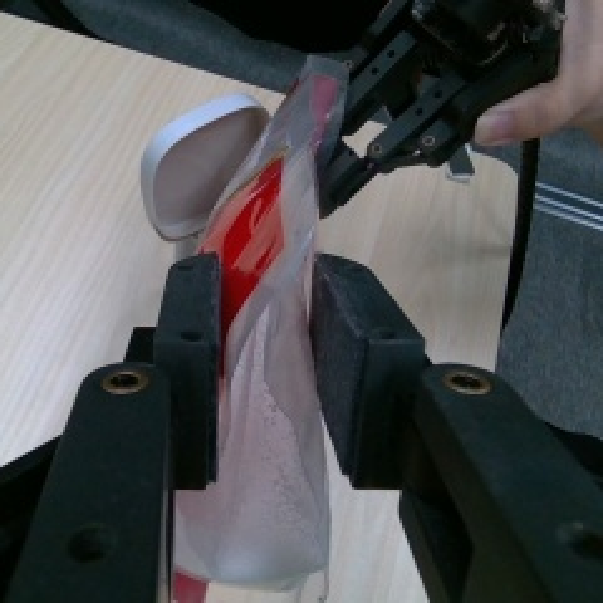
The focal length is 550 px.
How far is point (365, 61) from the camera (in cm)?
27.1
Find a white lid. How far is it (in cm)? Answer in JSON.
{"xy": [199, 146], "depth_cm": 27.0}
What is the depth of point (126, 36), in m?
1.413
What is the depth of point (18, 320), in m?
0.395
